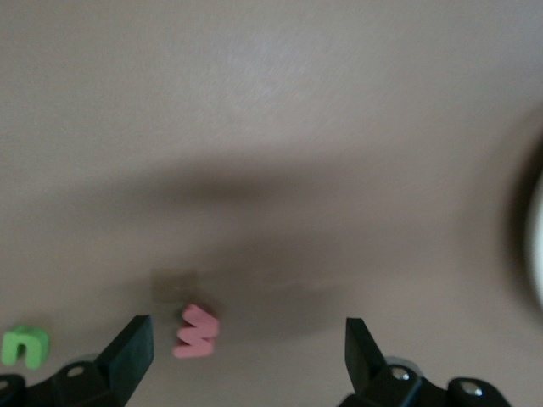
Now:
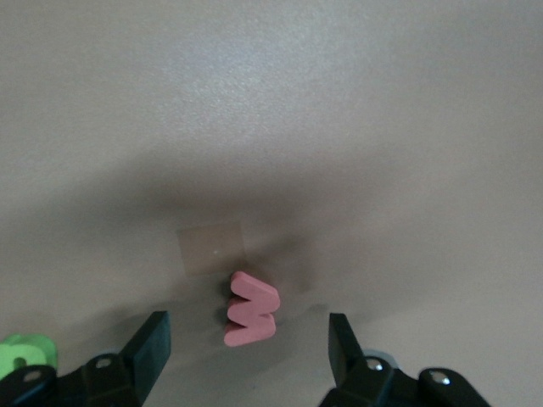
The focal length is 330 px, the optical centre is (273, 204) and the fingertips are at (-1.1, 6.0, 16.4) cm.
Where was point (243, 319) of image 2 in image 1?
[189, 339]
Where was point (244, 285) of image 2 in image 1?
[193, 315]
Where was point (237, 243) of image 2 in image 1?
[192, 283]
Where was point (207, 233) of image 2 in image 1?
[172, 273]
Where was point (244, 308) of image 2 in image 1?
[191, 331]
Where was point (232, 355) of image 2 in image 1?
[179, 365]
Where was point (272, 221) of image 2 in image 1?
[220, 271]
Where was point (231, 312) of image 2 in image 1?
[181, 333]
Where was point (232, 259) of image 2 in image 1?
[187, 294]
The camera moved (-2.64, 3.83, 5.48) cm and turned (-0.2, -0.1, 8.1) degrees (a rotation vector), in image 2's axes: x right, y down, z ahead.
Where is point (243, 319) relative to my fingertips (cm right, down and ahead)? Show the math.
Same point in image 1: (189, 339)
Lens distortion: small
Corrected for the turn = (189, 339) rotated by (0.2, 0.1, -8.1) degrees = (209, 348)
Parallax in x = 209 − 243 = -34 px
Pixels from centre = 209 − 273 = -64 px
Depth = (focal length × move right − pixels from centre × move ahead) ÷ parallax = (330 × (-2.64) − (-64) × 5.48) ÷ (-34) = (-871.2 − (-350.72)) ÷ (-34) = -520.48 ÷ (-34) = 15.3 cm
Right of the camera = (x − centre x) × depth ÷ focal length = (243 − 273) × 15.3 ÷ 330 = -1.4 cm
Down from the camera = (y − centre y) × depth ÷ focal length = (319 − 204) × 15.3 ÷ 330 = 5.3 cm
From the fingertips = (right, down, depth) − fingertips = (-1.4, 5.3, 15.3) − (-1.1, 6.0, 16.4) = (-0.3, -0.7, -1.1) cm
Between the fingers? yes
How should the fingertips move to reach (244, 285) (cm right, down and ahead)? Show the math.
Same point in image 1: (193, 315)
Lens distortion: small
Corrected for the turn = (193, 315) rotated by (0.2, 0.1, -8.1) degrees = (210, 324)
Parallax in y = 324 − 285 = 39 px
Pixels from centre = 324 − 204 = 120 px
Depth = (focal length × move down − pixels from centre × move ahead) ÷ parallax = (330 × 3.83 − 120 × 5.48) ÷ 39 = (1263.9 − 657.6) ÷ 39 = 606.3 ÷ 39 = 15.5 cm
Right of the camera = (x − centre x) × depth ÷ focal length = (244 − 273) × 15.5 ÷ 330 = -1.4 cm
Down from the camera = (y − centre y) × depth ÷ focal length = (285 − 204) × 15.5 ÷ 330 = 3.8 cm
From the fingertips = (right, down, depth) − fingertips = (-1.4, 3.8, 15.5) − (-1.1, 6.0, 16.4) = (-0.3, -2.2, -0.9) cm
Between the fingers? no
